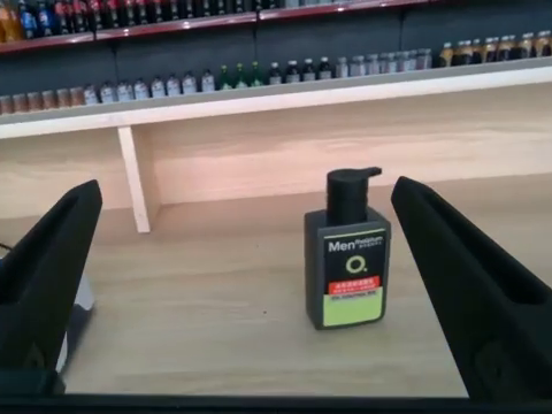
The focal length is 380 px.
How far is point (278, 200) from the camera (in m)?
0.633
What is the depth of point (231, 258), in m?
0.507
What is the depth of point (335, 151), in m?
0.620
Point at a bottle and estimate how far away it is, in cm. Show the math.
Location: (346, 229)
Endpoints: (305, 249), (389, 247)
Span in pixels = √((389 − 305)² + (249 − 247)²) = 84 px
Physical span ≈ 7.2 cm
Depth = focal length × physical span / span in pixels = 380 × 7.2 / 84 = 32.6 cm
